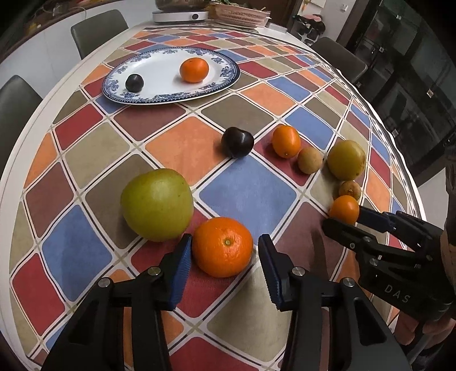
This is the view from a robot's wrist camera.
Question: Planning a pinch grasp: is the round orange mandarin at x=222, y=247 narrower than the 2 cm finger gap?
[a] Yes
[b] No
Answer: [b] No

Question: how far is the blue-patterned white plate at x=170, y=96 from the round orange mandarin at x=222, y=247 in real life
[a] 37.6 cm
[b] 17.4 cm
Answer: [b] 17.4 cm

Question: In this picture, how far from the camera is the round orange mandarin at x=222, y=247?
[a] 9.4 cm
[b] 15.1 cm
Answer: [a] 9.4 cm

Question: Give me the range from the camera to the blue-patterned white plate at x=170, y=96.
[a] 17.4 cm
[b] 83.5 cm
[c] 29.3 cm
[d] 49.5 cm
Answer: [a] 17.4 cm

